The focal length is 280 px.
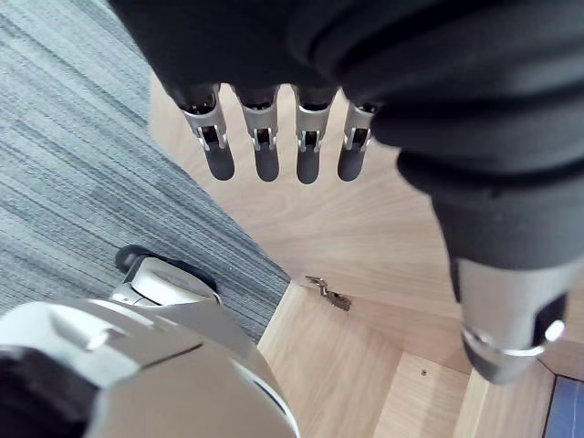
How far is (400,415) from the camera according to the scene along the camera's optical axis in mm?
646

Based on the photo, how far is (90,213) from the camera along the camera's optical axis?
505mm

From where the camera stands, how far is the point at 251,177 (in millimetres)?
366

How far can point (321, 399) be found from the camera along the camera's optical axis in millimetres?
611

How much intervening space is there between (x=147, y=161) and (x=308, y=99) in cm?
54.5

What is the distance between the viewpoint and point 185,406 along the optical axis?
10.1 cm

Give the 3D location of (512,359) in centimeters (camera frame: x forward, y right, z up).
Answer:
(5.9, 4.5, -2.8)

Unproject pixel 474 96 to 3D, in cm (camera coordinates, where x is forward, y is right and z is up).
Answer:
(3.9, 2.5, 1.9)

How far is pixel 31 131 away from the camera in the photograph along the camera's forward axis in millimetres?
476

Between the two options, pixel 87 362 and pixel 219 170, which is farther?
pixel 219 170

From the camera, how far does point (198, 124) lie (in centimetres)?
10.9

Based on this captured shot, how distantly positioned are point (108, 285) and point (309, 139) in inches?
20.99

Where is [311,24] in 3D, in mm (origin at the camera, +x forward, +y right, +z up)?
(45, 2, 33)

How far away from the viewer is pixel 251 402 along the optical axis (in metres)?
0.124

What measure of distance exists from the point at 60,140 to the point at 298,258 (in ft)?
1.565

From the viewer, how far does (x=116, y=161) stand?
53.0 centimetres

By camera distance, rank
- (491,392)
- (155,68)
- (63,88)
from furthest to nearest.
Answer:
(63,88)
(491,392)
(155,68)

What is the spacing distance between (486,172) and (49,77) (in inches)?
28.17

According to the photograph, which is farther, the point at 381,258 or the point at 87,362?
the point at 381,258

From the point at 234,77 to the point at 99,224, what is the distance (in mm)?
569

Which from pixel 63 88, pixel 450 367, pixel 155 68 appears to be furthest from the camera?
pixel 450 367

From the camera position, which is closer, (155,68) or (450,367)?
(155,68)
